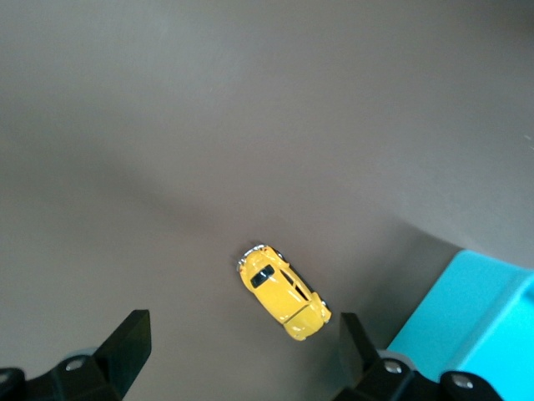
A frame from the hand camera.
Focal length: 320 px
- If the camera turned away from the blue bin at pixel (480, 317) by mistake, from which edge of the view would the blue bin at pixel (480, 317) leave, right or left?
= right
- If you stood in front of the camera facing into its lens, which hand would be on the side of the blue bin at pixel (480, 317): right or left?
= left
